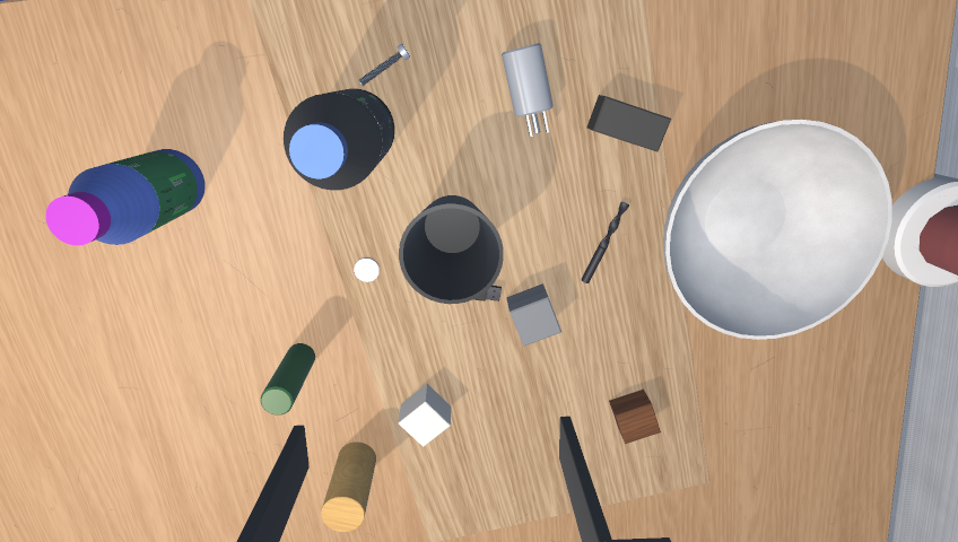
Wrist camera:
The cup is located 33.1 cm from the end effector's fingertips.
The forward offset of the bolt from the gripper's fingertips along the gripper's pointing direction is 32.0 cm.
The TCP must translate sideways to align with the bolt, by 4.6 cm to the left.
Along the gripper's pointing direction, the coin lies ahead of the fingertips by 33.2 cm.
Measured from the fingertips, the bottle @ [127, 199] is 30.8 cm away.
Measured at the fingertips, my distance to the plug is 32.2 cm.
Between the cylinder @ [288, 379] and the bottle @ [338, 138], the closer to the fingers is the bottle.
The left/right gap between the gripper fingers and the block @ [533, 315] measures 6.6 cm to the right.
